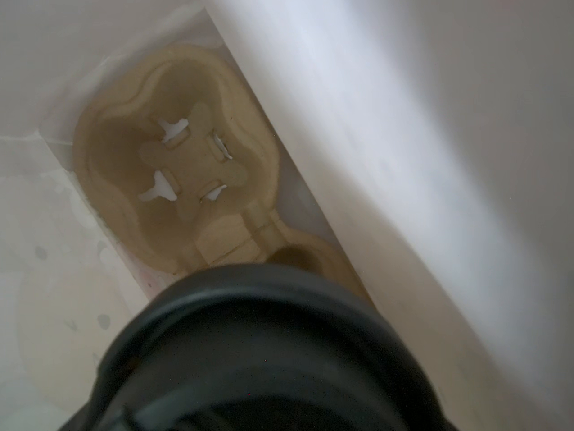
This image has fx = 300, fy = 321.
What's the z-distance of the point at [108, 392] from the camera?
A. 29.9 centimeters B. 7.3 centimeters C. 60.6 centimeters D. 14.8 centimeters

B

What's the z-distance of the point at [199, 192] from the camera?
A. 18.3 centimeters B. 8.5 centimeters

A

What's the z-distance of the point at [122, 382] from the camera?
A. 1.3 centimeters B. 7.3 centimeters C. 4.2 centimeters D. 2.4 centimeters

B

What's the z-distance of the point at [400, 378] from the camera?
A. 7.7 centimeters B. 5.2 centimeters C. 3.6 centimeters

A

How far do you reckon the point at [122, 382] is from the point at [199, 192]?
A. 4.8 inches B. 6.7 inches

A

